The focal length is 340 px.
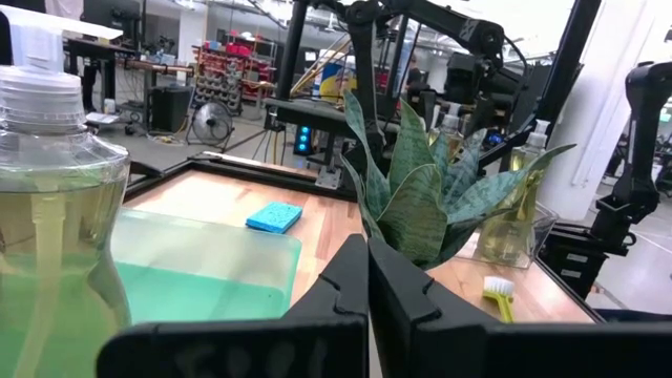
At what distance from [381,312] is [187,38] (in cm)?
476.3

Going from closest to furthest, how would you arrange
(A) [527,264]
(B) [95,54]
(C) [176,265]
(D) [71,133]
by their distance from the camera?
(D) [71,133] → (C) [176,265] → (A) [527,264] → (B) [95,54]

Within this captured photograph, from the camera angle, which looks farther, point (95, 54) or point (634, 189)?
point (95, 54)

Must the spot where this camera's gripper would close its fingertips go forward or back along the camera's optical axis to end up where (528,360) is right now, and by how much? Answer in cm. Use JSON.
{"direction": "back", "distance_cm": 7.3}

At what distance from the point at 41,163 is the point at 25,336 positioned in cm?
8.5

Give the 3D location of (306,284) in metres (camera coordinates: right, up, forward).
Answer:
(-0.042, -0.119, 0.440)

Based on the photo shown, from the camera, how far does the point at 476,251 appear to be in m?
0.60

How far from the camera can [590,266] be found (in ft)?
2.57

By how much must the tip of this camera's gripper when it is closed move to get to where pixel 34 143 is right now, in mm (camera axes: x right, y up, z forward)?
(-141, 40, 35)

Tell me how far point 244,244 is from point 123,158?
0.22m

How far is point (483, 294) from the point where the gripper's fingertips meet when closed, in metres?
0.42

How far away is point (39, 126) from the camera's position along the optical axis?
144 mm

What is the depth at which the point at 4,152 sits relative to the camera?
0.458ft

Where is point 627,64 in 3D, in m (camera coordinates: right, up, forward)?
(2.360, 1.043, 2.750)

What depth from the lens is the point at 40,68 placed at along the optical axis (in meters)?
0.14

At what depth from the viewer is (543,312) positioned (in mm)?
465

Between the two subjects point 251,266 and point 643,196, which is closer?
point 251,266

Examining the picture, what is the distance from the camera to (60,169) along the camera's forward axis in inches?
5.73

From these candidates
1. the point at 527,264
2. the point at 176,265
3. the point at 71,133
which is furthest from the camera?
the point at 527,264

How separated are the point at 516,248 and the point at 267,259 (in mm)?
435

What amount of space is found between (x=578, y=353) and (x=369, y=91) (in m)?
0.69

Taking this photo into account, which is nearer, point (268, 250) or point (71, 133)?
point (71, 133)

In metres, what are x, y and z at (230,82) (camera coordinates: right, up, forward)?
(-1.213, 1.229, 3.795)

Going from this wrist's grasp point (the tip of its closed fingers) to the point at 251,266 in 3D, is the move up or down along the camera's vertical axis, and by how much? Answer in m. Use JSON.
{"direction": "down", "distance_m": 0.063}

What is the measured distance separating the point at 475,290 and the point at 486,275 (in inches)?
2.40

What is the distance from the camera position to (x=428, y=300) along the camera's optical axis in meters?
0.07

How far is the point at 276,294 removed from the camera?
36.4 centimetres
